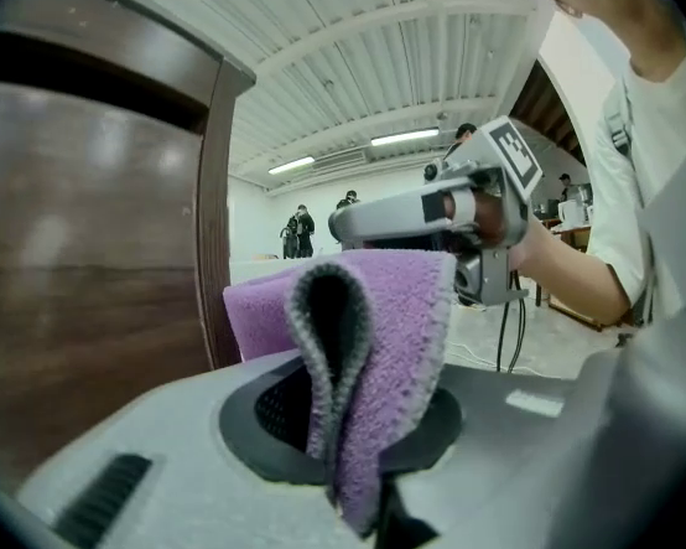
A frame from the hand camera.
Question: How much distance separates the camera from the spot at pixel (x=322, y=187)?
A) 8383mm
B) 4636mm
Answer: B

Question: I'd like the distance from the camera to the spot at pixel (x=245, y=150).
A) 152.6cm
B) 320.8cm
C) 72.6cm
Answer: B

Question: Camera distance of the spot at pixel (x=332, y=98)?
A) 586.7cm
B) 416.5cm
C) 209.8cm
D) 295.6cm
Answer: C

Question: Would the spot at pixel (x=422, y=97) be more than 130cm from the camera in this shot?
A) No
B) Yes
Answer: B

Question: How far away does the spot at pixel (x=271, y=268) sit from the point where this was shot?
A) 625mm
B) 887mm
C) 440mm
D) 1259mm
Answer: D

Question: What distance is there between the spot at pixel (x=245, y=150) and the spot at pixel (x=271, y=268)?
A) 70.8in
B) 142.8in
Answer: B

